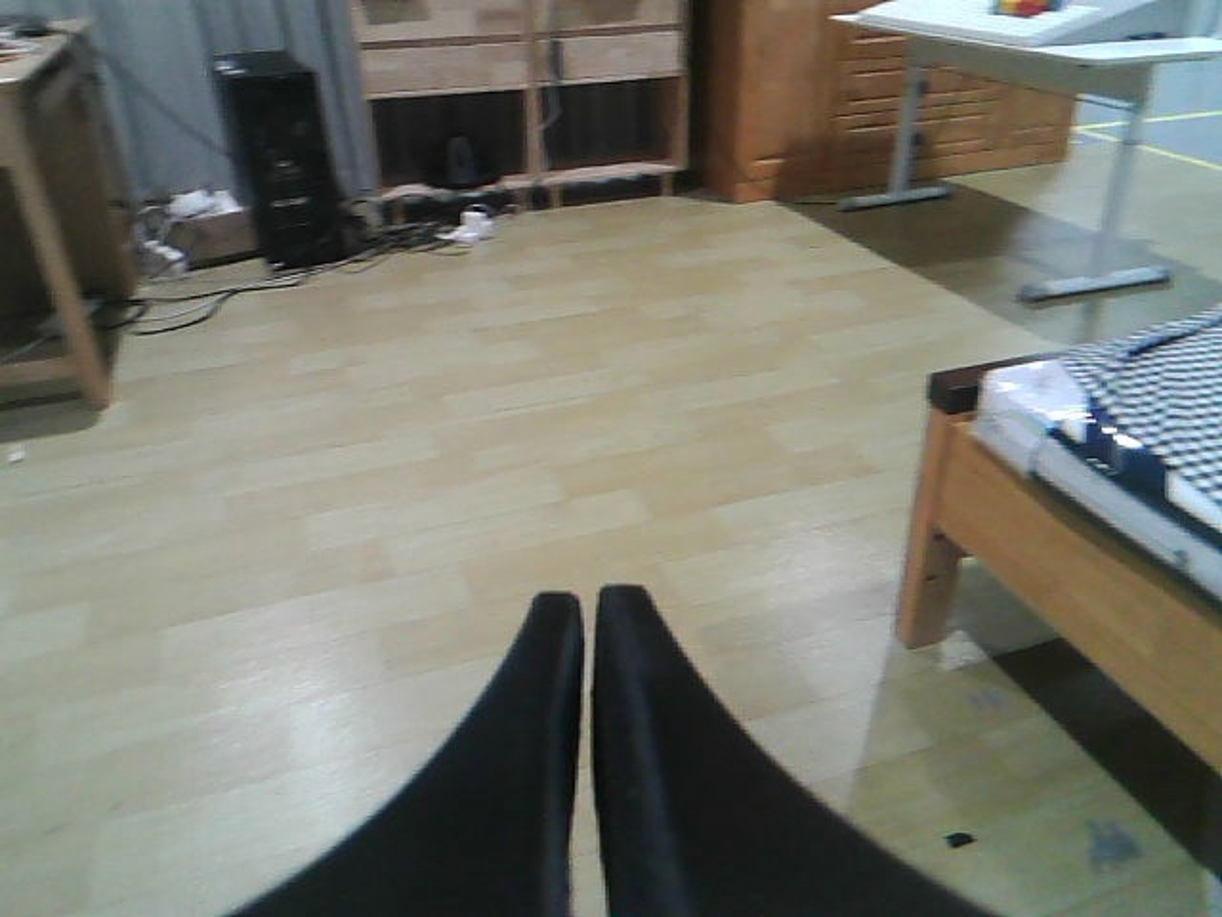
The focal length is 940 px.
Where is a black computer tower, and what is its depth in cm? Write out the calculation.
Position in the image: (270, 94)
Edges: (236, 166), (328, 149)
Size in the image = sqrt((328 - 236)^2 + (166 - 149)^2) = 94 px
True size: about 27.2 cm
Distance = focal length * true size / size in the image = 940 * 27.2 / 94 = 272.0 cm
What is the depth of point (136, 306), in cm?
272.6
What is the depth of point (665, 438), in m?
1.978
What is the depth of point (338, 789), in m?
1.212
